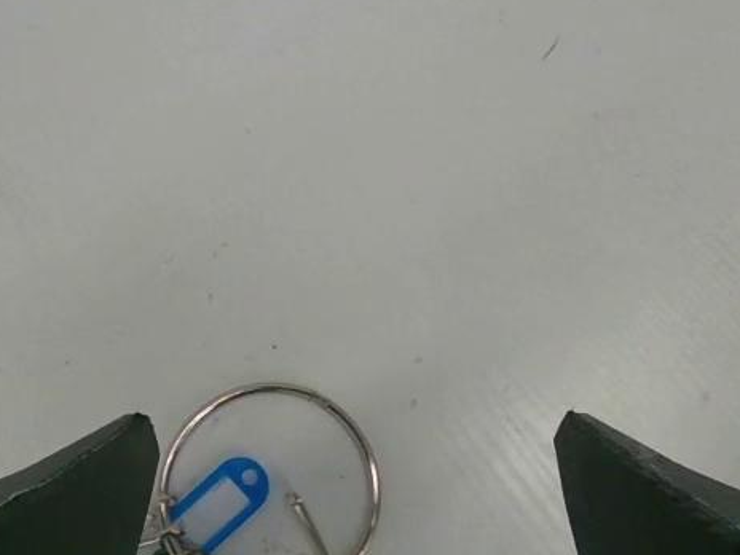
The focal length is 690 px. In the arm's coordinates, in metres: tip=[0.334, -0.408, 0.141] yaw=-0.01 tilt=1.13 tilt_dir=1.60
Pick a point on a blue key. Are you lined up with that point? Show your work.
Blue key: pixel (219, 498)
Spot straight below the gripper: (391, 469)
Gap right in the picture ≈ -0.066 m
Gap up in the picture ≈ -0.011 m
Picture right, in the arm's axes = (cos(yaw), sin(yaw)) = (cos(-0.01), sin(-0.01)) = (1.000, -0.010)
Picture up, in the arm's axes = (-sin(yaw), cos(yaw)) = (0.010, 1.000)
Move = gap right × picture right + gap up × picture up = -0.066 × (1.000, -0.010) + (-0.011) × (0.010, 1.000) = (-0.066, -0.010) m
Target = tip + move = (0.334, -0.408) + (-0.066, -0.010) = (0.268, -0.418) m
Distance to move = √((-0.066)² + (-0.010)²) = 0.067 m
Lined up (within 0.02 m)? 0.067 ≥ 0.02, so no
